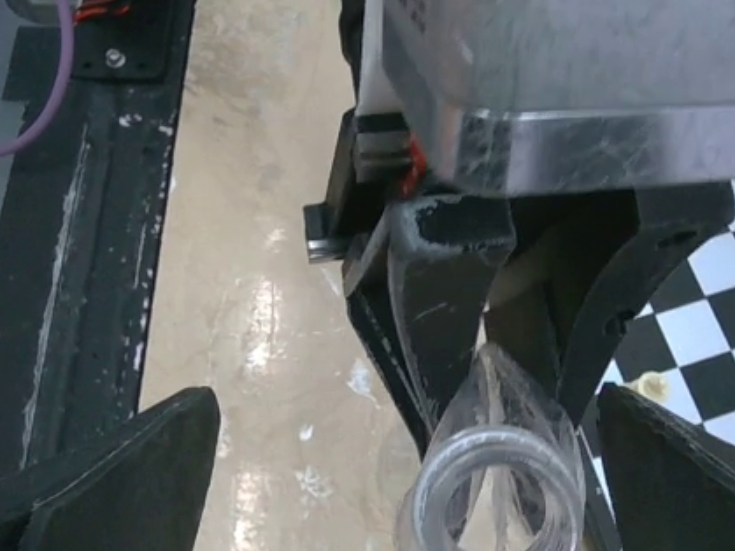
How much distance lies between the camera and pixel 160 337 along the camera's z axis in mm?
457

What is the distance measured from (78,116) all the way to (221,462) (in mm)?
274

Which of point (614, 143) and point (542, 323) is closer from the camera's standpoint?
point (614, 143)

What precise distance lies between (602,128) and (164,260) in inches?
17.26

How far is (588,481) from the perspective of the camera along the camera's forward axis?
0.385 m

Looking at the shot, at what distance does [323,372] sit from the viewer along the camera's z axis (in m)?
0.441

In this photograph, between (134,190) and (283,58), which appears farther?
(283,58)

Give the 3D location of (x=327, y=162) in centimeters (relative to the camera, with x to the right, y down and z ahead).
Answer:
(-2.8, -7.9, 49.7)

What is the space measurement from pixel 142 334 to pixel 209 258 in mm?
66

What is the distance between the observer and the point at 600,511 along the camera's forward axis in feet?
1.243

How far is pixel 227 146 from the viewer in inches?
19.97

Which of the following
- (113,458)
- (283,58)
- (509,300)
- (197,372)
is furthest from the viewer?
(283,58)

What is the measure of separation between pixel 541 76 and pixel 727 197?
80mm

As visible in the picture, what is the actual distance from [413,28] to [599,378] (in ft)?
0.389

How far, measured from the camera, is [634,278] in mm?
145

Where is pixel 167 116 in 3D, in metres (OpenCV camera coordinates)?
(-0.144, -0.114, 0.517)

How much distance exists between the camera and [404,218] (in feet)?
0.389

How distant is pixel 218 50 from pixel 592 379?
1.481 ft

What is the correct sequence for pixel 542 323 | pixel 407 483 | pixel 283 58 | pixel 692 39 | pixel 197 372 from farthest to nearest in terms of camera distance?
1. pixel 283 58
2. pixel 197 372
3. pixel 407 483
4. pixel 542 323
5. pixel 692 39

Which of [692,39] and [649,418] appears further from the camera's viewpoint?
[649,418]

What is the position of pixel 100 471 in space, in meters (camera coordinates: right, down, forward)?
(-0.037, 0.027, 0.097)

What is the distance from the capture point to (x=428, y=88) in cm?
7.3

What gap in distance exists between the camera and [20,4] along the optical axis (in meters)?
0.555
